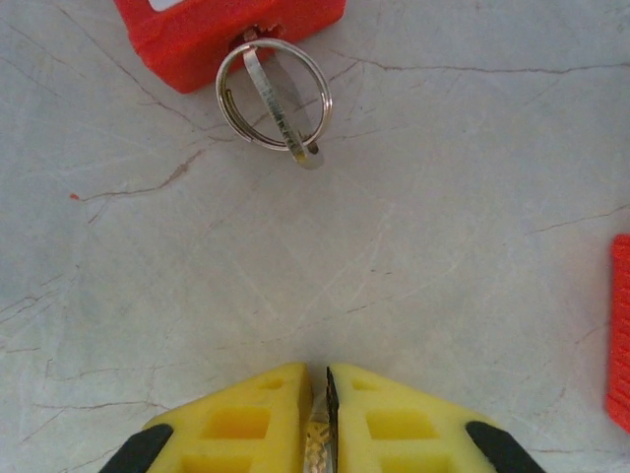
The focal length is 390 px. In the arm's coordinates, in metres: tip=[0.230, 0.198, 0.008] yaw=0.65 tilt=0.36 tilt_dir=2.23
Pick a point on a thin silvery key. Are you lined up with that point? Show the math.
Thin silvery key: at (323, 443)
Going straight down, the gripper lands at: (316, 383)
Error right in the image ≈ 0.001 m
Error up in the image ≈ -0.015 m
Image right, in the arm's axes = (cos(yaw), sin(yaw)) = (cos(0.65), sin(0.65)) = (0.796, 0.605)
Image up, in the arm's axes = (-sin(yaw), cos(yaw)) = (-0.605, 0.796)
Move = error right · image right + error up · image up = 0.001 · (0.796, 0.605) + (-0.015) · (-0.605, 0.796) = (0.010, -0.011) m
New position = tip + move = (0.230, 0.198) + (0.010, -0.011) = (0.240, 0.187) m
Distance to move = √(0.010² + (-0.011)²) = 0.015 m
Lined up (within 0.02 m)? 0.015 < 0.02, so yes
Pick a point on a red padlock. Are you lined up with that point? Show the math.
Red padlock: at (227, 30)
Going straight down, the gripper lands at: (316, 383)
Error right in the image ≈ -0.014 m
Error up in the image ≈ 0.073 m
Image right, in the arm's axes = (cos(yaw), sin(yaw)) = (cos(0.65), sin(0.65)) = (0.796, 0.605)
Image up, in the arm's axes = (-sin(yaw), cos(yaw)) = (-0.605, 0.796)
Move = error right · image right + error up · image up = -0.014 · (0.796, 0.605) + 0.073 · (-0.605, 0.796) = (-0.055, 0.050) m
New position = tip + move = (0.230, 0.198) + (-0.055, 0.050) = (0.175, 0.248) m
Distance to move = √((-0.055)² + 0.050²) = 0.074 m
Lined up (within 0.02 m)? 0.074 ≥ 0.02, so no
